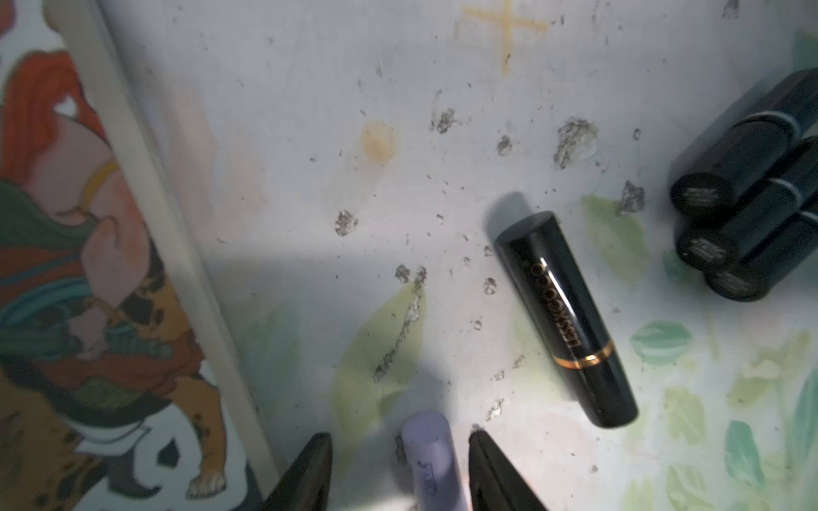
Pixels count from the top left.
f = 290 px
1. Is the outer tube near x=532, y=247 within a radius of 0.06 metres around the gripper fingertips? (Y/N)
N
